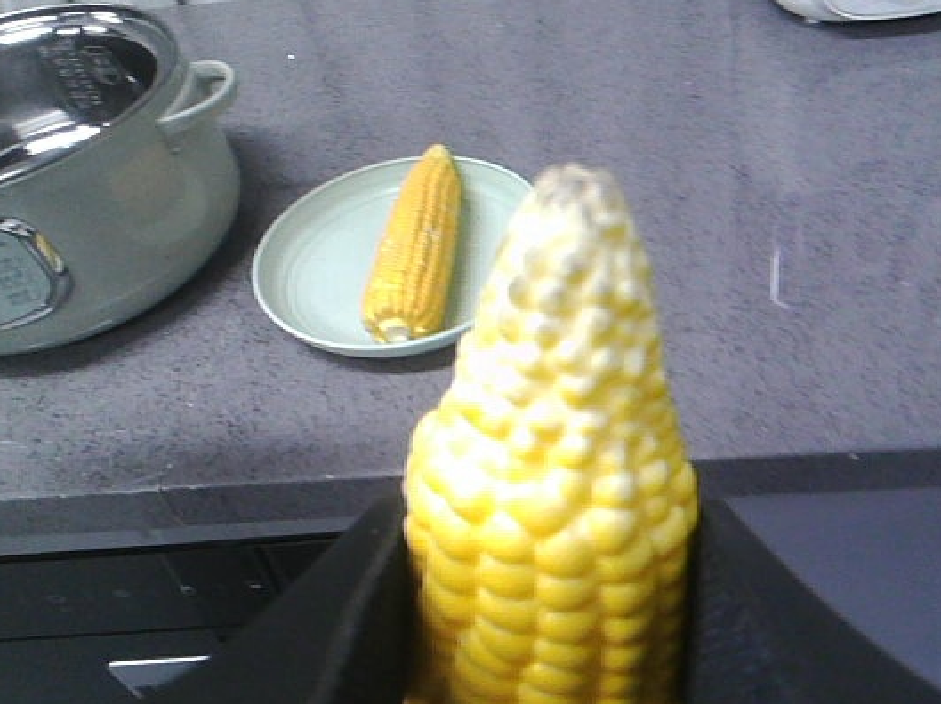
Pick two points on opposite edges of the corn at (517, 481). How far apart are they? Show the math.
Physical span ≈ 3.6 cm
Endpoints: (406, 479), (694, 485)
Apparent span = √((694 − 406)² + (485 − 479)²) = 288 px
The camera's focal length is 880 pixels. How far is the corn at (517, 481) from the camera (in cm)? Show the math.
Distance = focal length × physical span / apparent span = 880 × 3.6 / 288 = 11.0 cm
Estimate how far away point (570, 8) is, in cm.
85.0
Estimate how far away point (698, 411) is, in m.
0.488
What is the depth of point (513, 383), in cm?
10.1
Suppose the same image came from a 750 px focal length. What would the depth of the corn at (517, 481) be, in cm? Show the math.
Distance = focal length × physical span / apparent span = 750 × 3.6 / 288 = 9.4 cm
